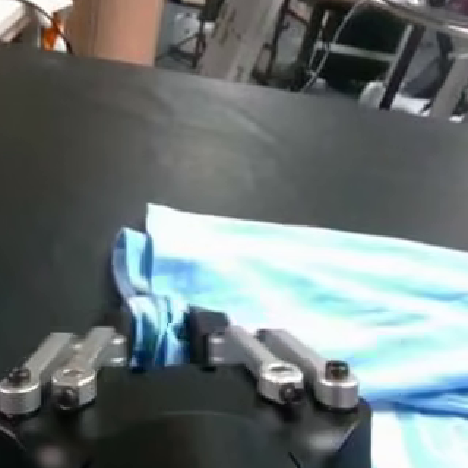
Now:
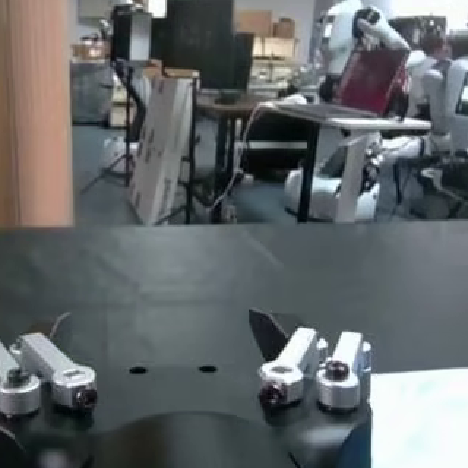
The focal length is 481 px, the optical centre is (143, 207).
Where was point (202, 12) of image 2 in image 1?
out of view
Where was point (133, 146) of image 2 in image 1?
[208, 26]
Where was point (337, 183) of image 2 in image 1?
[422, 103]
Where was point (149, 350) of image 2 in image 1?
[292, 197]
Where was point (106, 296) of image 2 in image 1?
[239, 142]
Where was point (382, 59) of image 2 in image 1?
out of view
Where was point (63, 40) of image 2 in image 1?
out of view
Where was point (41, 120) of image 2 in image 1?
out of view
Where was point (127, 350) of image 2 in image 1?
[270, 193]
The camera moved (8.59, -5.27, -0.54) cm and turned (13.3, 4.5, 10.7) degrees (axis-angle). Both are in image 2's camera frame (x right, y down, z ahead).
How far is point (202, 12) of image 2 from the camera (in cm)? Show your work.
Same point in image 1: out of view, so can't triangulate
Depth ≈ 213.5 cm
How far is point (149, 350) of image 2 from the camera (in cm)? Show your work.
Same point in image 1: (292, 197)
Lens distortion: small
Corrected for the turn = (292, 197) rotated by (-13.3, -4.5, -10.7) degrees = (260, 284)
Disparity in x = 260 − 149 = 111 px
Pixels from centre = 260 − 143 = 117 px
Depth = (focal length × move right − pixels from centre × move ahead) / disparity = (481 × 8.59 − 117 × (-0.54)) / 111 = (4131.79 − (-63.18)) / 111 = 4194.97 / 111 = 37.8 cm
